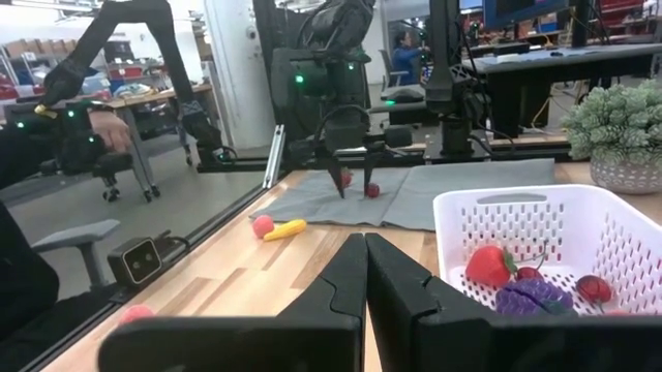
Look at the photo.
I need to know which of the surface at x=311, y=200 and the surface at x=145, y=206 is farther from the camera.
That's the surface at x=145, y=206.
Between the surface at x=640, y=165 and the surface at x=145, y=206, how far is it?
Somewhere around 343.4 cm.
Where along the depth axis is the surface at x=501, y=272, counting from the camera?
That's 30.9 cm.
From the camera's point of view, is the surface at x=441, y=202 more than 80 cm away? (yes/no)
No.
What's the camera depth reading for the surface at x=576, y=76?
Close to 90.2 cm.
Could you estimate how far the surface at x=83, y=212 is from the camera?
It's about 318.4 cm away.
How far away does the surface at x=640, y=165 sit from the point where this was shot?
Looks like 41.8 cm.
